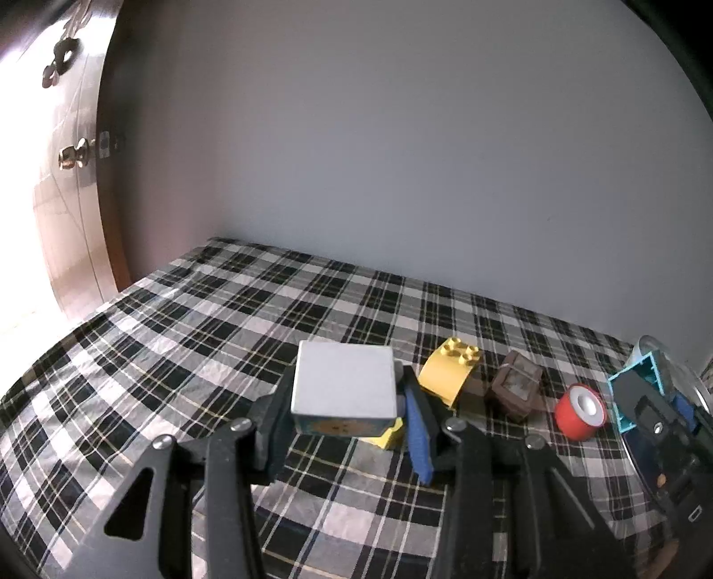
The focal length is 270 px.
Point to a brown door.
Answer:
[76,200]

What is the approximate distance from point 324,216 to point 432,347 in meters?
0.240

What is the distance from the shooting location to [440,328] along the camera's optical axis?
28.8 centimetres

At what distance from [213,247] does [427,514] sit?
17.44 inches

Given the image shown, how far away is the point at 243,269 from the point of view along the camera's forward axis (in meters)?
0.352

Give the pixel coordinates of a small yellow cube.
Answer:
(387, 435)

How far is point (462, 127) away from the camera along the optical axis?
267mm

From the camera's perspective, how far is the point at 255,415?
0.279 ft

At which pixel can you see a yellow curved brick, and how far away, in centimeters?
(448, 371), 17.8 centimeters

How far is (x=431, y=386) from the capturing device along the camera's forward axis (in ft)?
0.595

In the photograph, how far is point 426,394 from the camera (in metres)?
0.095

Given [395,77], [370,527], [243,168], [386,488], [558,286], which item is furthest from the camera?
[243,168]

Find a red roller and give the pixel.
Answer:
(579,412)

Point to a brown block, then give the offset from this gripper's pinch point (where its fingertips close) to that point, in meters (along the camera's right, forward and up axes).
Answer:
(517, 388), offset (0.145, 0.063, -0.038)

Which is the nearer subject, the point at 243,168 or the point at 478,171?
the point at 478,171

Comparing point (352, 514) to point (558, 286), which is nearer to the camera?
point (352, 514)

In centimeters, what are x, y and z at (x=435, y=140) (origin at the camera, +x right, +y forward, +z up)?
(11.0, 28.7, 20.4)

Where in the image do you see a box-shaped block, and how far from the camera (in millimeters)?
[345, 388], 96 millimeters

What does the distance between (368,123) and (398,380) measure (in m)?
0.329

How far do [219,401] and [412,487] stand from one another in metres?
0.145

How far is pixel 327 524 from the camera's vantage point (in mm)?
114

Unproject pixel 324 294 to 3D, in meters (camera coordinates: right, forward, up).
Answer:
(-0.028, 0.319, 0.011)

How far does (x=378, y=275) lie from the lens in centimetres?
38.0
